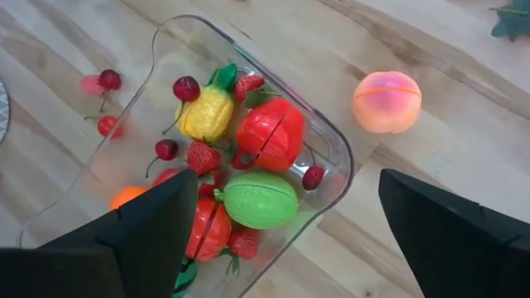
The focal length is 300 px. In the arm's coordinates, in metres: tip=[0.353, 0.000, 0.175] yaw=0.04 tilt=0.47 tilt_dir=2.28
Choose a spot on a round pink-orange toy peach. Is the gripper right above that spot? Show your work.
Round pink-orange toy peach: pixel (387, 94)
Where the gripper would land: (337, 152)
Error right in the image: about 0.041 m
Error up in the image: about 0.047 m
Image right, in the arm's axes = (cos(yaw), sin(yaw)) = (cos(0.04), sin(0.04)) = (0.999, 0.040)
Image up, in the arm's axes = (-sin(yaw), cos(yaw)) = (-0.040, 0.999)
Move = error right * image right + error up * image up = 0.041 * (0.999, 0.040) + 0.047 * (-0.040, 0.999) = (0.039, 0.049) m
Goal = tip + move = (0.353, 0.000) + (0.039, 0.049) = (0.392, 0.049) m
Length of the move = sqrt(0.039^2 + 0.049^2) = 0.063 m
Lined up (within 0.02 m)? 0.063 >= 0.02, so no
